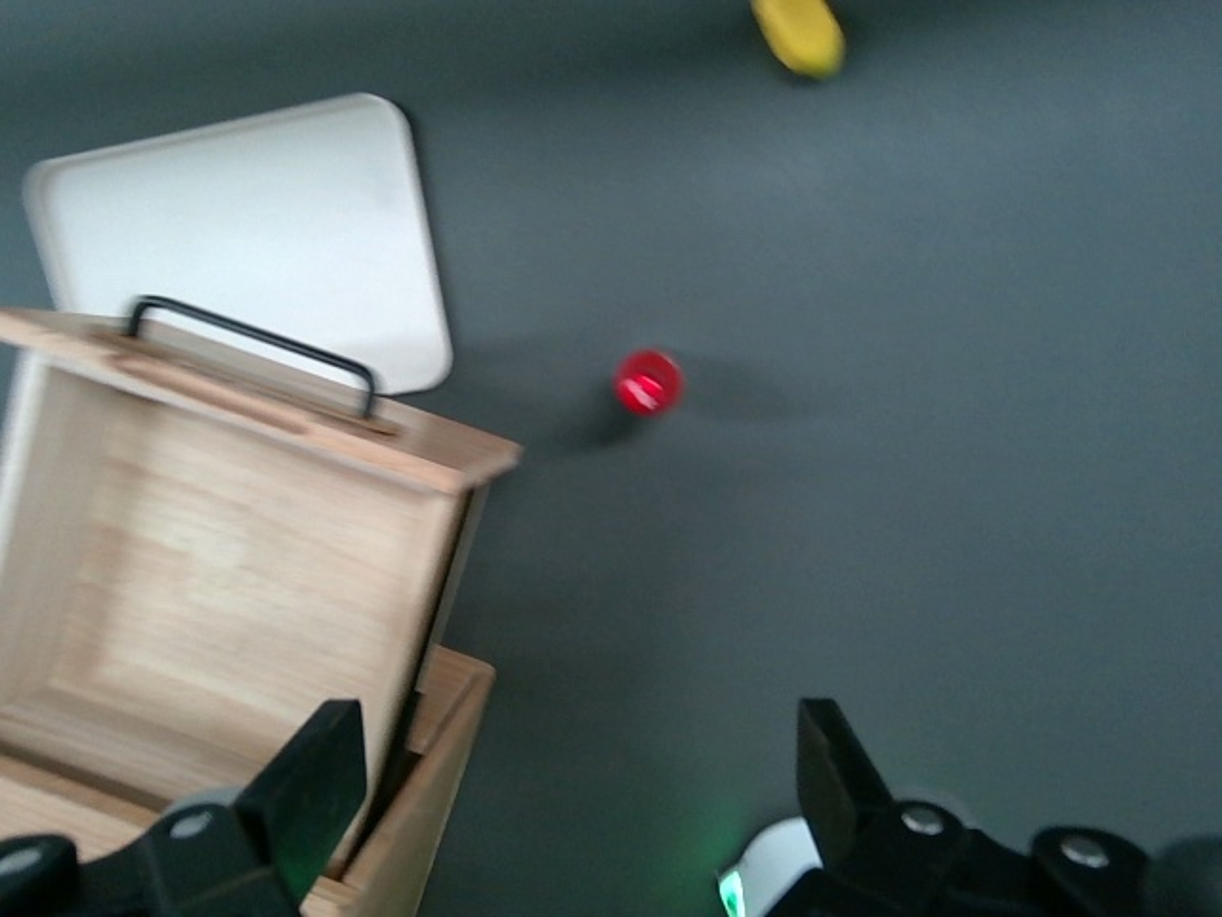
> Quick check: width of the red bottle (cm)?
6.1 cm
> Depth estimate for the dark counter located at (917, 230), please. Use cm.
64.9 cm
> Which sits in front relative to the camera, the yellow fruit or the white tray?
the yellow fruit
